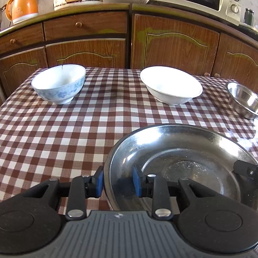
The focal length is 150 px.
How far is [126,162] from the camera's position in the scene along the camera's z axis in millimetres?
178

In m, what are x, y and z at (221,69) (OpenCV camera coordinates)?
(0.435, -0.284, 0.556)

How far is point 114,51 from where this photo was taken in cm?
56.1

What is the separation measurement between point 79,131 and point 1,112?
242 mm

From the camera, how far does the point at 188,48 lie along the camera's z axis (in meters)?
0.516

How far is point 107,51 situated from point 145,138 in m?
0.504

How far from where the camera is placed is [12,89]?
648 millimetres

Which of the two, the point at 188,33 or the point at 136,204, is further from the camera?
the point at 188,33

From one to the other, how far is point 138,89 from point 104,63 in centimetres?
31.4

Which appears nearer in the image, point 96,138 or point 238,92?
point 96,138

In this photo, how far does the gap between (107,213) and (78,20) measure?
25.58 inches

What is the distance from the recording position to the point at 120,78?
0.416 metres

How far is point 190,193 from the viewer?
7.7 centimetres

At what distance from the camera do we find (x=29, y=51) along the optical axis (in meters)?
0.516

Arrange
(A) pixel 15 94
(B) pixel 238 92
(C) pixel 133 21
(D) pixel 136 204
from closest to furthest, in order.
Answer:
1. (D) pixel 136 204
2. (A) pixel 15 94
3. (B) pixel 238 92
4. (C) pixel 133 21

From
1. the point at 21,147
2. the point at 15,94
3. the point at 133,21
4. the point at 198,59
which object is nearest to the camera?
the point at 21,147

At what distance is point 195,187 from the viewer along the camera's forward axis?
87 millimetres

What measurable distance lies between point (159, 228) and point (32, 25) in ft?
2.536

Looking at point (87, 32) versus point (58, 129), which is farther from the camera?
point (87, 32)

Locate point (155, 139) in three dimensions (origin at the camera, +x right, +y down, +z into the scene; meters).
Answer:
(0.038, 0.014, 0.207)

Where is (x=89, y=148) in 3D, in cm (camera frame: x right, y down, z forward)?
(-6.4, 3.2, 23.4)

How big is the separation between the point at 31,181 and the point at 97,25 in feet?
1.902

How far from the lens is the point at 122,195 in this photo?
142 millimetres
